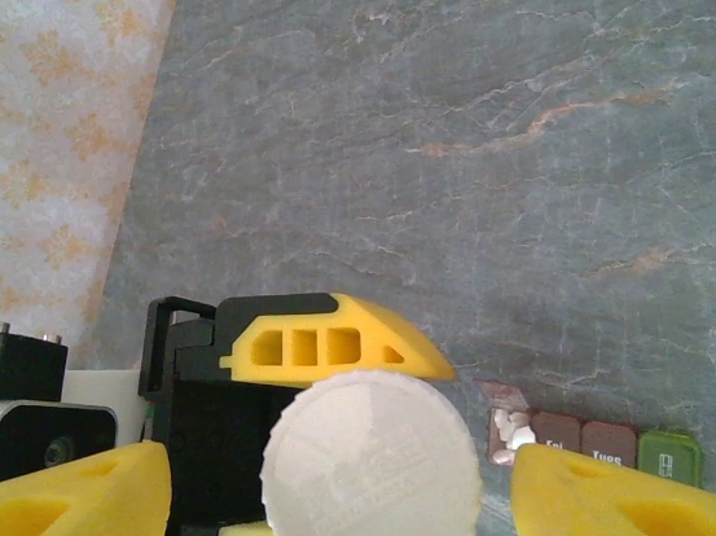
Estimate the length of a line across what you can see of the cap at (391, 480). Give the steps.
Physical size ≈ 4.1 cm
Edges: (262, 480), (481, 480)
Size in the image = 481 − 262 = 219 px
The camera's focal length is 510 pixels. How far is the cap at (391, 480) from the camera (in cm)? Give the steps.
Depth = focal length × physical size / size in the image = 510 × 4.1 / 219 = 9.5 cm
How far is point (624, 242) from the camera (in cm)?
30.7
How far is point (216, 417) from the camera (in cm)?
17.0
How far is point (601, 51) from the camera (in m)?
0.319
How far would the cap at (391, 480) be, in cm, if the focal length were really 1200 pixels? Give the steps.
Depth = focal length × physical size / size in the image = 1200 × 4.1 / 219 = 22.5 cm
